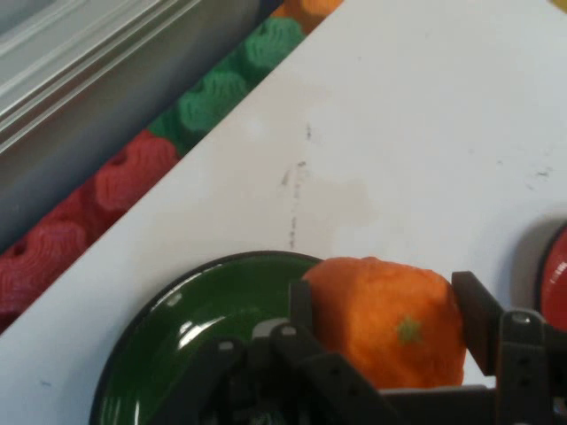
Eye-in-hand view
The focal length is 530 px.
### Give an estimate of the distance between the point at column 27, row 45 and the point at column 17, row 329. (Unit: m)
0.268 m

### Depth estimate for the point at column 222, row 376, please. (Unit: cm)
11.9 cm

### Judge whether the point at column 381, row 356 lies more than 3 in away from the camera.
yes

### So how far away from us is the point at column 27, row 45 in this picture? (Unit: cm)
47.8 cm

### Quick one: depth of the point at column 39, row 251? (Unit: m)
0.571 m

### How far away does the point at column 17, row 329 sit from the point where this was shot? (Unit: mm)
340 mm

